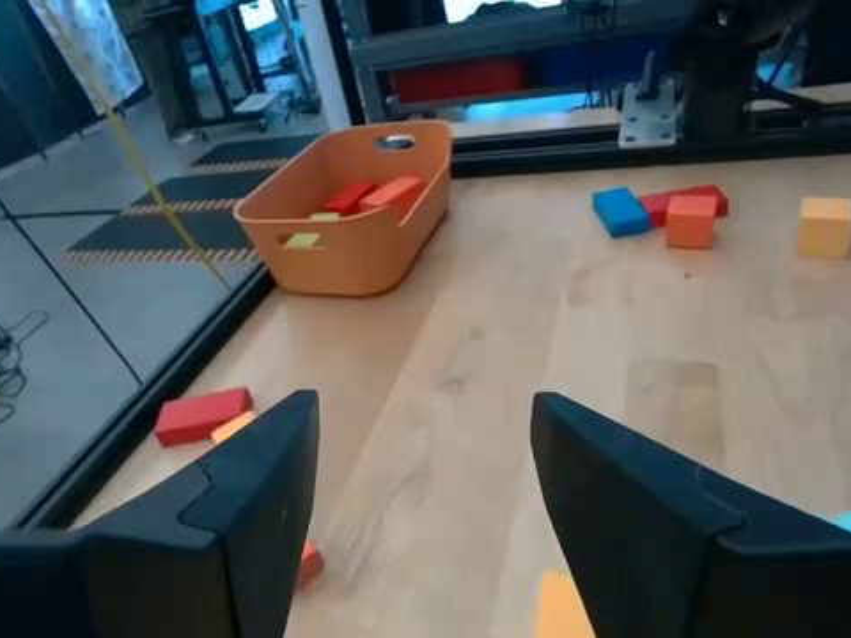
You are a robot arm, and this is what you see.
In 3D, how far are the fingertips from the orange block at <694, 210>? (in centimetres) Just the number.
38.7
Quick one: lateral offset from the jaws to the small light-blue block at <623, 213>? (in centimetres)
18.6 right
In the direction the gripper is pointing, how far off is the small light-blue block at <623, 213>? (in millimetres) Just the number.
366
